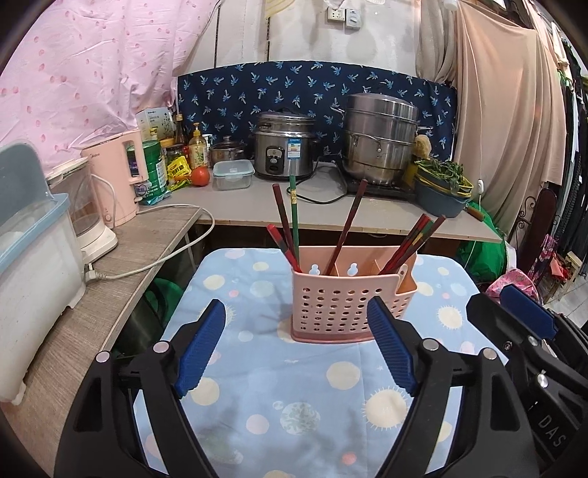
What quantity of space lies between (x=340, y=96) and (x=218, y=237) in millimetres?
824

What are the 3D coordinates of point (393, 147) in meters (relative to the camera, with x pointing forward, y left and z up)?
(0.667, -0.334, 0.306)

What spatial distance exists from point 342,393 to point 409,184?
2.605 ft

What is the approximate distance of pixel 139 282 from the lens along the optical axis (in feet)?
1.09

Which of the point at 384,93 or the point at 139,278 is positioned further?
the point at 384,93

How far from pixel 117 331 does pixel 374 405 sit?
0.40 metres

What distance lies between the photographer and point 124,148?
44.7 centimetres

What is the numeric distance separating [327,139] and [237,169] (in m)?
0.52

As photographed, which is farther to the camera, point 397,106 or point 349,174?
point 349,174

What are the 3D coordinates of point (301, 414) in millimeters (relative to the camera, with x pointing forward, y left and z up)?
(232, -8, -233)

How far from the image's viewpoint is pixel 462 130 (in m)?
0.79

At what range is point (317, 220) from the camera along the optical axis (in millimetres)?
607

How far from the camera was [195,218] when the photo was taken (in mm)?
559

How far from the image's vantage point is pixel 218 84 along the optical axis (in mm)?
868

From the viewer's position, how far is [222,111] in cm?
96.4

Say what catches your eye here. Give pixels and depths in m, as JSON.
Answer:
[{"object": "rice cooker", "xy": [282, 147], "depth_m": 0.766}, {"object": "blue cloth", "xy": [265, 383], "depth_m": 0.272}, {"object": "stacked steel steamer", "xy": [382, 140], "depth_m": 0.654}, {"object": "utensil holder", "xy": [348, 309], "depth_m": 0.291}]

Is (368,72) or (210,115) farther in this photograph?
(210,115)

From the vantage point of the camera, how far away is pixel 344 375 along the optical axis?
0.28m
